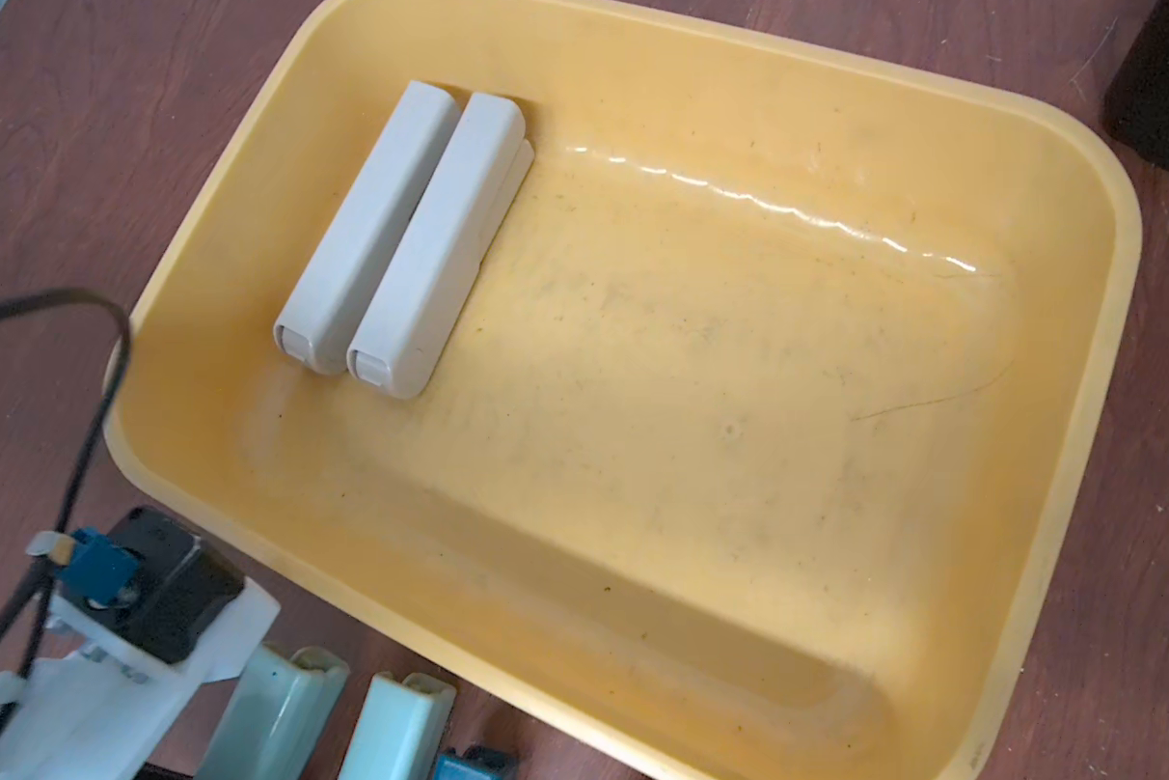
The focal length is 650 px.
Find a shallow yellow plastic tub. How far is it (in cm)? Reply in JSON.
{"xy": [710, 505], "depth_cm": 28.1}
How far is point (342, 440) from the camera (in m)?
0.31
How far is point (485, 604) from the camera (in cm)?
28.4
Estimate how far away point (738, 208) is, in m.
0.31
